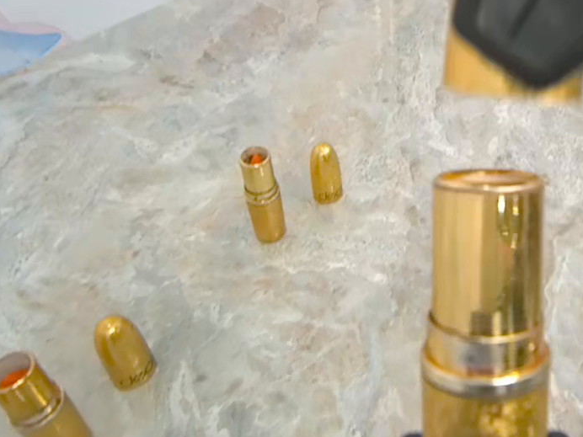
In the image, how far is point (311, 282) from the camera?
353mm

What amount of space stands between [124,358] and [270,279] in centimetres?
8.0

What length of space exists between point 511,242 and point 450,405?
23mm

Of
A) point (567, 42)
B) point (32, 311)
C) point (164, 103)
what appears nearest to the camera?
point (567, 42)

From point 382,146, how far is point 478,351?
0.354 metres

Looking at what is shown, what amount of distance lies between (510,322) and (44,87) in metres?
0.504

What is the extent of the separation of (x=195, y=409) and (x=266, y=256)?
8.8 cm

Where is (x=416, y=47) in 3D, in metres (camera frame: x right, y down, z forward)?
(0.110, -0.145, 0.500)

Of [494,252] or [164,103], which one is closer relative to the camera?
[494,252]

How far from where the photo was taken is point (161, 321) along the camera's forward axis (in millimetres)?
356

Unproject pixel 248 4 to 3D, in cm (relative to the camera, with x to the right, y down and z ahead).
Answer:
(-3.9, -19.7, 58.0)

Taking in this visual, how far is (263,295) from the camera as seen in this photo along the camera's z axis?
35.4 centimetres

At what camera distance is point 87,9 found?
0.576m

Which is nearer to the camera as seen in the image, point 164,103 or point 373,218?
point 373,218

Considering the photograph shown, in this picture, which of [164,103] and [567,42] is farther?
[164,103]

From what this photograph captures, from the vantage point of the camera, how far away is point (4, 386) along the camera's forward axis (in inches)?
10.84

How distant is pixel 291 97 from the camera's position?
0.474 meters

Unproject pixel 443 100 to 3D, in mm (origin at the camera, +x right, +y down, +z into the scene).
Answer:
(120, -88, 444)

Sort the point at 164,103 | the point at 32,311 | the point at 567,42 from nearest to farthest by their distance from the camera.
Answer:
the point at 567,42 < the point at 32,311 < the point at 164,103

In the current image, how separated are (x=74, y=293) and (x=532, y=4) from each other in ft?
1.153

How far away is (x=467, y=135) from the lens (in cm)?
41.4

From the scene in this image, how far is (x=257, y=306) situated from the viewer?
35.0 centimetres

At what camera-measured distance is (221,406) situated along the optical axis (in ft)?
1.035
